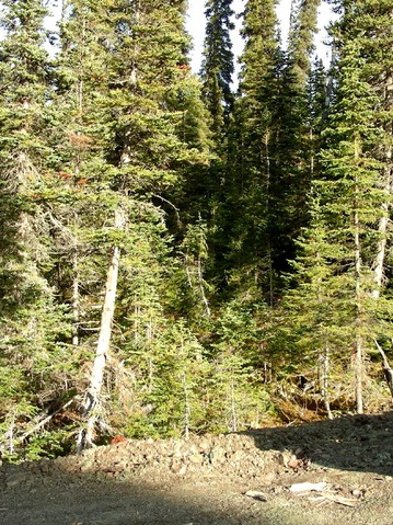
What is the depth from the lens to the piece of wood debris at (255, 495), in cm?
476.2
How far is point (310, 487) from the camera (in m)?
4.902
